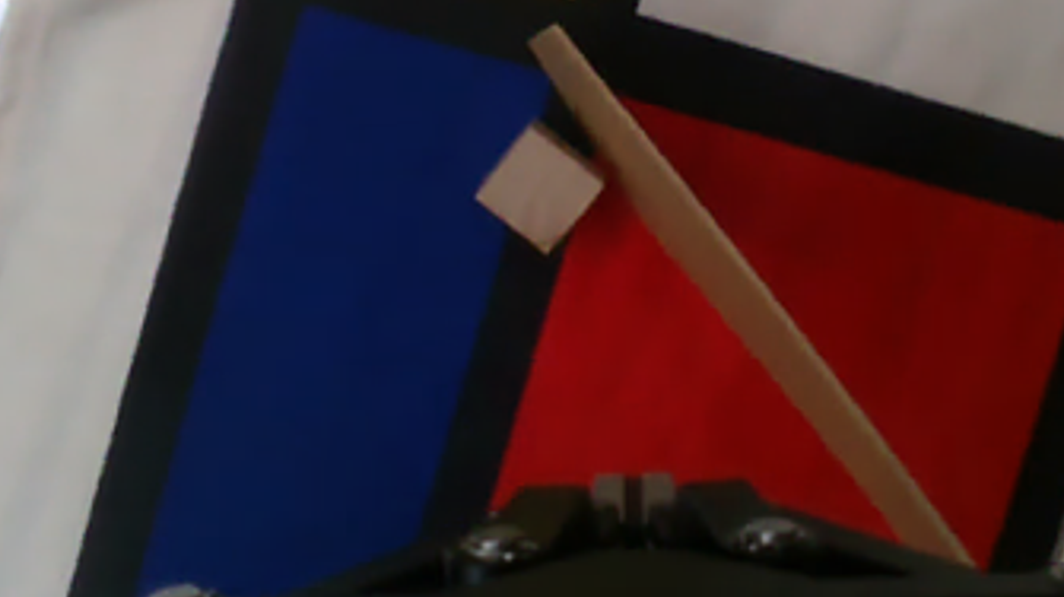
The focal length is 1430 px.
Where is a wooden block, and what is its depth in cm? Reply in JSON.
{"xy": [684, 227], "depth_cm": 41.5}
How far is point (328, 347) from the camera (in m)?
0.467
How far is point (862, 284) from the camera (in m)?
0.475
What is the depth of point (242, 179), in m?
0.460
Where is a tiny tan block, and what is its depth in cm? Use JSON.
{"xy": [541, 185], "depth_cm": 43.8}
